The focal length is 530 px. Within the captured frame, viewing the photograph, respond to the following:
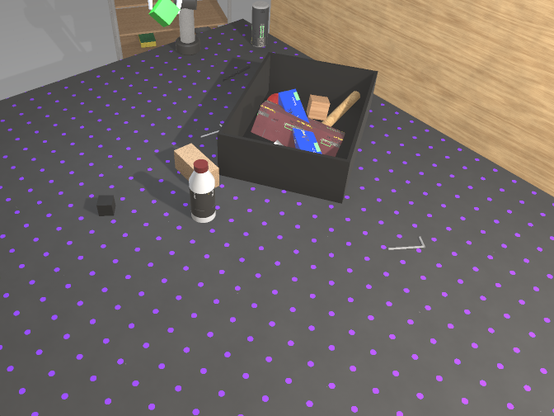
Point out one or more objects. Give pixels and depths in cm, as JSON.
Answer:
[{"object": "bottle", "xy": [202, 192], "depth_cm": 109.4}, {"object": "cube", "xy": [105, 205], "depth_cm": 113.2}, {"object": "block", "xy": [317, 107], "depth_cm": 133.2}]

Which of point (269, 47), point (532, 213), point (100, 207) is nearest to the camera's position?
point (100, 207)

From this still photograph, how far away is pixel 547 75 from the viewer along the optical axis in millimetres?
1315

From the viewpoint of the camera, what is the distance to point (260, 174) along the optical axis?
123.5cm

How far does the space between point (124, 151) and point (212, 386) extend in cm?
67.2

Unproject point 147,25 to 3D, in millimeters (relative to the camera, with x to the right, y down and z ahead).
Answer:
(-616, -867, 2504)

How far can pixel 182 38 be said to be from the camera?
5.430ft

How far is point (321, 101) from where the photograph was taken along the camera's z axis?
1334mm

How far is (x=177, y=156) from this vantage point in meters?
1.239

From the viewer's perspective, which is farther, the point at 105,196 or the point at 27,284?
the point at 105,196

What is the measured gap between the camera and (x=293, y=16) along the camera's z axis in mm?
1889

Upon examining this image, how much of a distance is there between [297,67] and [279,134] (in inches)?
11.59

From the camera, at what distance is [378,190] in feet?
4.154

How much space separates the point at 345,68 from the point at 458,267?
616 millimetres

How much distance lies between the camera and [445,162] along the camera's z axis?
135.6 cm

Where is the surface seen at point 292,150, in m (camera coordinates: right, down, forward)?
(0.032, -0.124, 1.163)

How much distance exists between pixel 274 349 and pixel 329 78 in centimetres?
80.9
